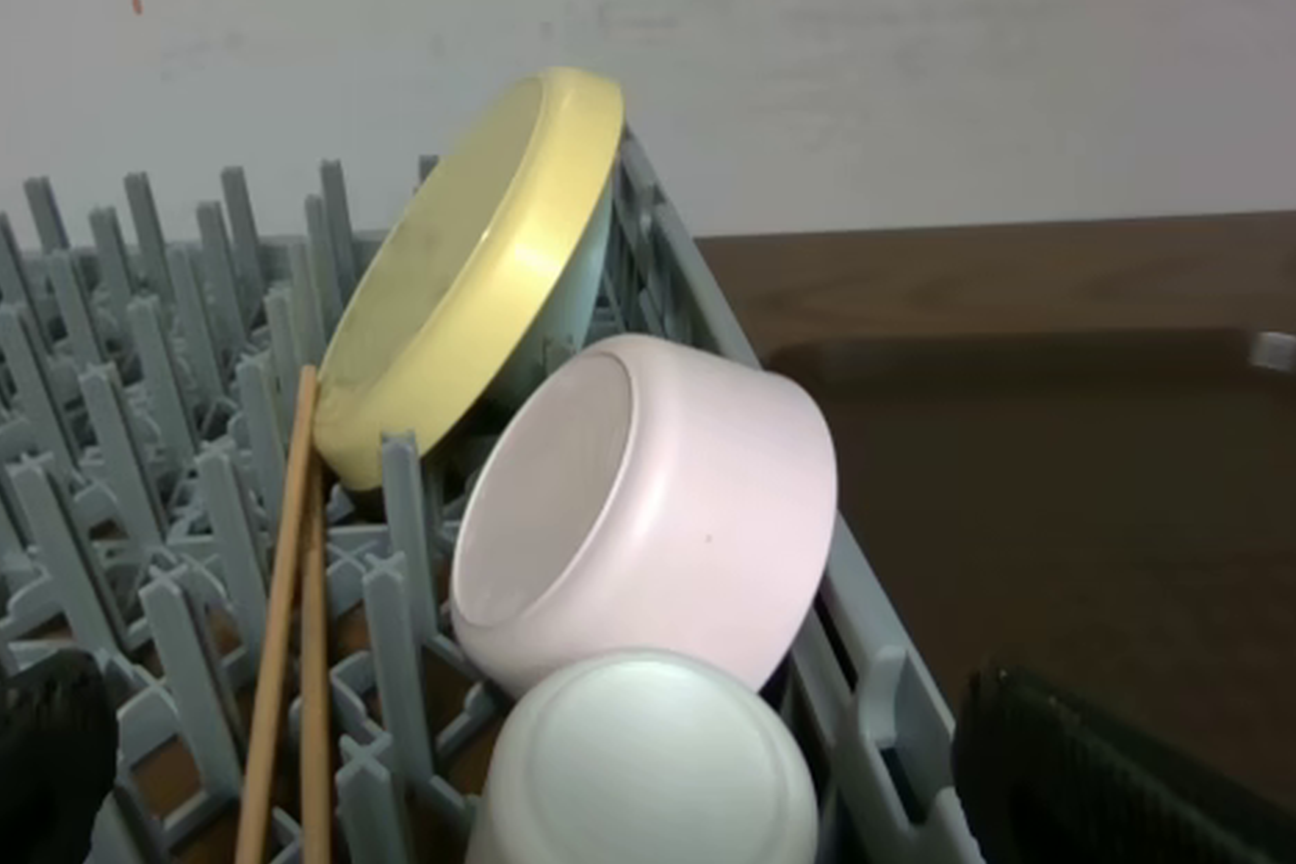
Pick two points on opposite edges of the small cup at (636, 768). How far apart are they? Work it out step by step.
Physical size ~ 5.6 cm
Edges: (491, 768), (807, 768)
Apparent size = 807 - 491 = 316 px
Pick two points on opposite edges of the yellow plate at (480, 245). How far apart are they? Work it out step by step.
Physical size ~ 16.5 cm
Edges: (333, 469), (595, 75)
Apparent size = sqrt((595 - 333)**2 + (469 - 75)**2) = 473 px
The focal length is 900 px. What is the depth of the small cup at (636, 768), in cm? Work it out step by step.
Distance from the camera = focal length * physical size / apparent size = 900 * 5.6 / 316 = 15.9 cm
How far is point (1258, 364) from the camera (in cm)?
44.2
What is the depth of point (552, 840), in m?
0.148
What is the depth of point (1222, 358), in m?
0.448
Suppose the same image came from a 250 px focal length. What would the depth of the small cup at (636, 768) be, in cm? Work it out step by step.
Distance from the camera = focal length * physical size / apparent size = 250 * 5.6 / 316 = 4.4 cm
